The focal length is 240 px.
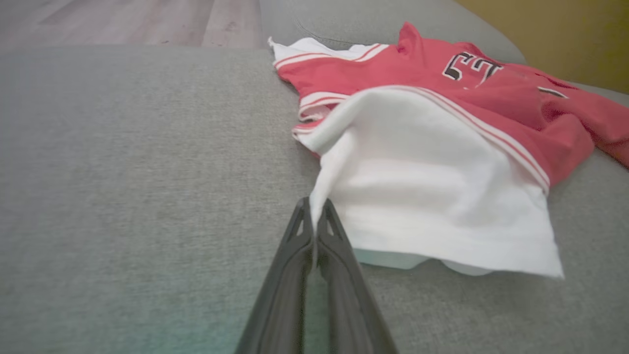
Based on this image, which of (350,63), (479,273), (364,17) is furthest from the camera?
(364,17)

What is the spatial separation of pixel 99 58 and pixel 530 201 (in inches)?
12.78

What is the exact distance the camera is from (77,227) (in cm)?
10.0

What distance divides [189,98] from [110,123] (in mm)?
51

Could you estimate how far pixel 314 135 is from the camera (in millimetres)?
119

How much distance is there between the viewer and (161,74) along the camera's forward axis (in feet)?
0.615

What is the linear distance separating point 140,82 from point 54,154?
83 mm

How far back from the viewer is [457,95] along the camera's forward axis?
0.133 m

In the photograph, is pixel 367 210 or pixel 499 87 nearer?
pixel 367 210

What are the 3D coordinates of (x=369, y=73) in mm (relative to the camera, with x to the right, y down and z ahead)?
(49, -103, 215)

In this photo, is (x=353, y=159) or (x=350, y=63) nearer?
(x=353, y=159)

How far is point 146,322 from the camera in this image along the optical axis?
83mm

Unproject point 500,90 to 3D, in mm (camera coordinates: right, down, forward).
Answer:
(104, -55, 131)

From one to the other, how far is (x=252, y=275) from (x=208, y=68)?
0.606 ft

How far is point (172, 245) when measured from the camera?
0.101 meters

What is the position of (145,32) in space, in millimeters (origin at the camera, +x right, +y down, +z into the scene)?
(-745, -683, 1010)

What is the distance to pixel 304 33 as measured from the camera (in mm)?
416

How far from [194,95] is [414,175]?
0.519ft

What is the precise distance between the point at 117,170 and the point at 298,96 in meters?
0.125

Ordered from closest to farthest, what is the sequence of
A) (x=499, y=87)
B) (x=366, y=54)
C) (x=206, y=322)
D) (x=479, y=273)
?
1. (x=206, y=322)
2. (x=479, y=273)
3. (x=499, y=87)
4. (x=366, y=54)

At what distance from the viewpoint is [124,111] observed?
0.152 m

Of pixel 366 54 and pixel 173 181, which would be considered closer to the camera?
pixel 173 181

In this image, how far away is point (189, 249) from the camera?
0.330ft
